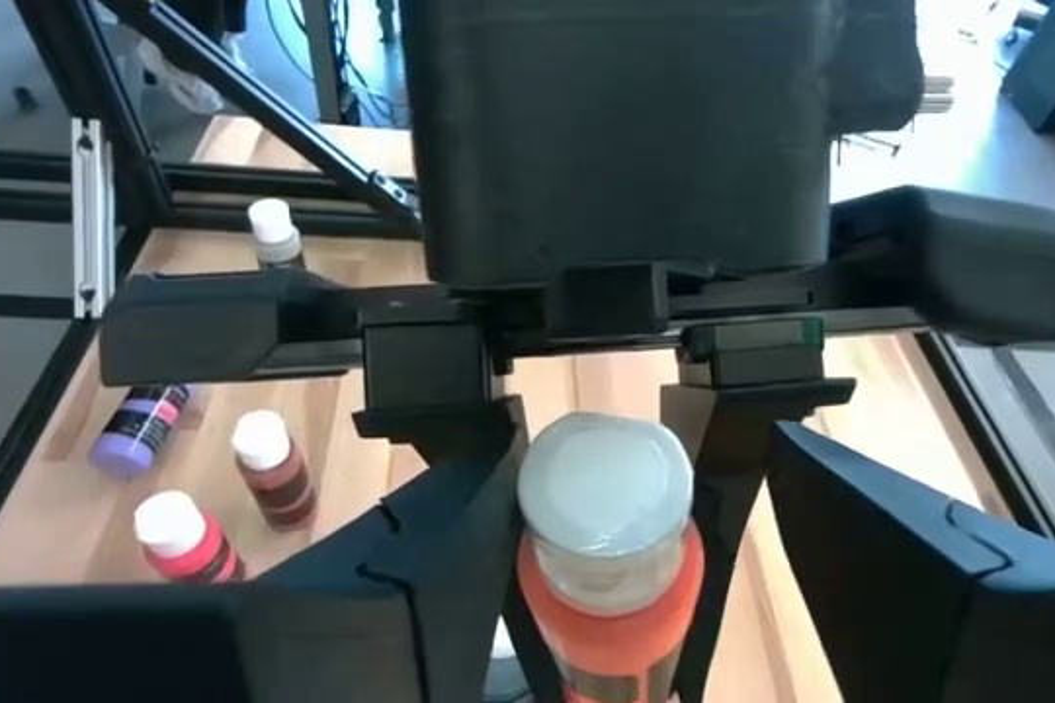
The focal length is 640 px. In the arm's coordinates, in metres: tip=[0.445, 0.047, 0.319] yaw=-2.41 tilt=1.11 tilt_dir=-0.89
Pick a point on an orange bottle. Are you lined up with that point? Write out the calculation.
Orange bottle: at (606, 553)
Going straight down, the gripper lands at: (661, 453)
Error right in the image ~ -0.010 m
Error up in the image ~ -0.020 m
Image right, in the arm's axes = (cos(yaw), sin(yaw)) = (cos(-2.41), sin(-2.41)) = (-0.744, -0.668)
Image up, in the arm's axes = (-sin(yaw), cos(yaw)) = (0.668, -0.744)
Move = error right * image right + error up * image up = -0.010 * (-0.744, -0.668) + (-0.020) * (0.668, -0.744) = (-0.006, 0.022) m
New position = tip + move = (0.445, 0.047) + (-0.006, 0.022) = (0.439, 0.069) m
Length of the move = sqrt((-0.006)**2 + 0.022**2) = 0.023 m
Lined up (within 0.02 m)? 0.023 >= 0.02, so no
